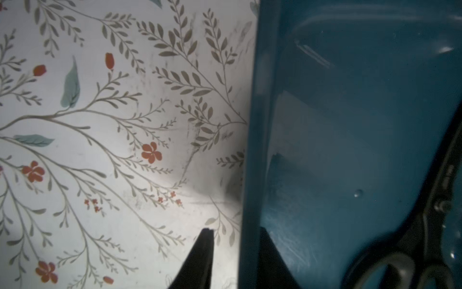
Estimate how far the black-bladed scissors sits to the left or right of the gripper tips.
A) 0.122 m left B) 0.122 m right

B) 0.122 m right

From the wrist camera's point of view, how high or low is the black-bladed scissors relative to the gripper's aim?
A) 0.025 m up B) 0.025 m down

B) 0.025 m down

